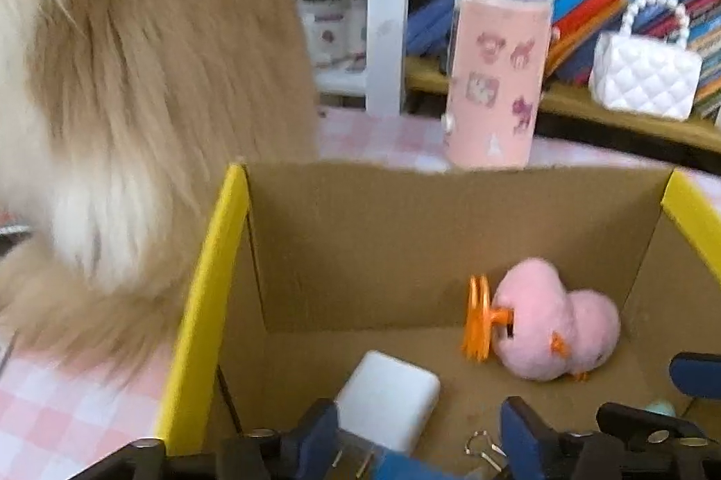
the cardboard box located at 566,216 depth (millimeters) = 277
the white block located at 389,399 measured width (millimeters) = 45
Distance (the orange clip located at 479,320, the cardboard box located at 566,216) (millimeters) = 75
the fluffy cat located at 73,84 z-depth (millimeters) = 211
